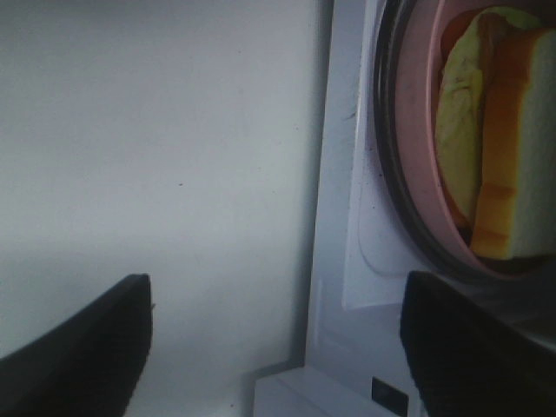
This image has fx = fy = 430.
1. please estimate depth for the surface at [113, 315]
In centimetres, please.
9.3 cm
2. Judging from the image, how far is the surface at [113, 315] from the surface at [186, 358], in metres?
0.154 m
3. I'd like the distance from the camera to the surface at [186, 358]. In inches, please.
9.2 in
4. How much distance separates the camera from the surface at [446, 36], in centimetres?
25.4 cm
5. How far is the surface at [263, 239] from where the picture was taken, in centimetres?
25.4 cm
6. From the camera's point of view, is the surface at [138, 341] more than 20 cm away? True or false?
false
